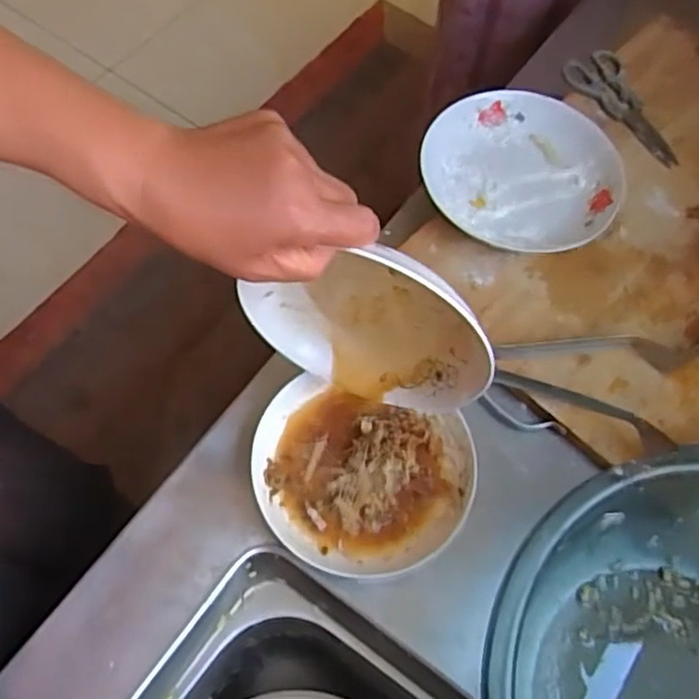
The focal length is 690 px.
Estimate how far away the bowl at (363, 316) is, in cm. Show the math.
Edges: (237, 282), (494, 377)
Physical size ~ 18.4 cm
Size in the image = sqrt((494 - 237)**2 + (377 - 282)**2) = 274 px
Depth = focal length * physical size / size in the image = 690 * 18.4 / 274 = 46.3 cm
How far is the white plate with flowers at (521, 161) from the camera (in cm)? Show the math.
Edges: (420, 171), (624, 171)
Physical size ~ 19.7 cm
Size in the image = 624 - 420 = 204 px
Depth = focal length * physical size / size in the image = 690 * 19.7 / 204 = 66.6 cm
